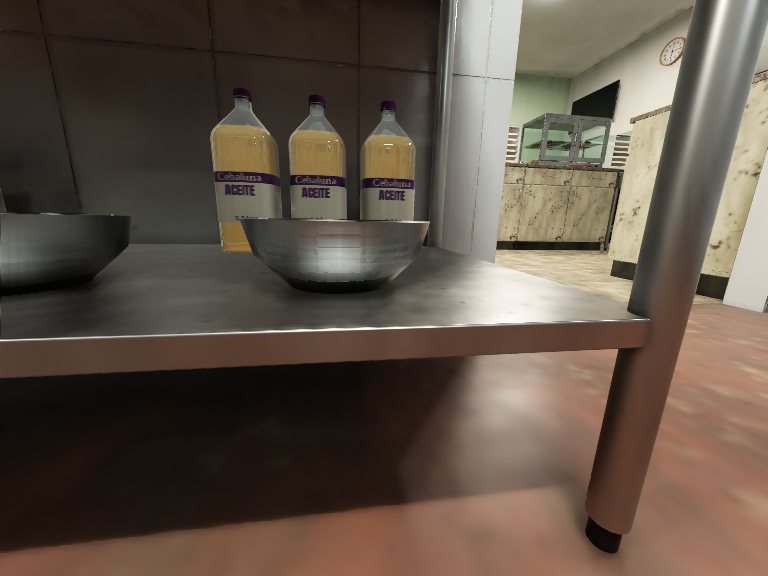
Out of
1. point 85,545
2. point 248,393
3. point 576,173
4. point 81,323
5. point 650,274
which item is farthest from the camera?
point 576,173

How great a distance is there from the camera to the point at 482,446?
0.422 metres

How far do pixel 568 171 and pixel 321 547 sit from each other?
3.843m

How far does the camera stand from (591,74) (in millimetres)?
5219

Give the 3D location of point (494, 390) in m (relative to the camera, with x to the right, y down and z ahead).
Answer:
(0.210, 0.194, 0.562)

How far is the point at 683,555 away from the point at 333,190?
25.90 inches

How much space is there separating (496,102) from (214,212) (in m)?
0.803

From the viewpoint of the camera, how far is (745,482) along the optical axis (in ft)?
1.222

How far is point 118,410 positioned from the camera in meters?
0.481

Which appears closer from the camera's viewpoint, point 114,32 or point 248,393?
point 248,393

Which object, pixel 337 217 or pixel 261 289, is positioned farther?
pixel 337 217

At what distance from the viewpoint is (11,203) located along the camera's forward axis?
2.285 feet

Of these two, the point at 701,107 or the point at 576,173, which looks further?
the point at 576,173

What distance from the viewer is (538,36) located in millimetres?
4409

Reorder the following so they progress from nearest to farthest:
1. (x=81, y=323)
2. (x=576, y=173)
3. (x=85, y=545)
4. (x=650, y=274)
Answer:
1. (x=81, y=323)
2. (x=650, y=274)
3. (x=85, y=545)
4. (x=576, y=173)

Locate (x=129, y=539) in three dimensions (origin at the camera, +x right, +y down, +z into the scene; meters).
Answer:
(-0.250, 0.247, 0.292)

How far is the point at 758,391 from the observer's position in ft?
1.900

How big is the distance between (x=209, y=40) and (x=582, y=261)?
2.750m

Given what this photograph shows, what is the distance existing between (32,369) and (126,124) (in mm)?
779

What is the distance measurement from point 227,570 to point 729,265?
192.6 centimetres

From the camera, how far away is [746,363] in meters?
0.697

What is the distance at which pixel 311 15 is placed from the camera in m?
0.697

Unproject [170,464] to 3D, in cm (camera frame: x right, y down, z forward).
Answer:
(-27.4, 22.6, 38.0)
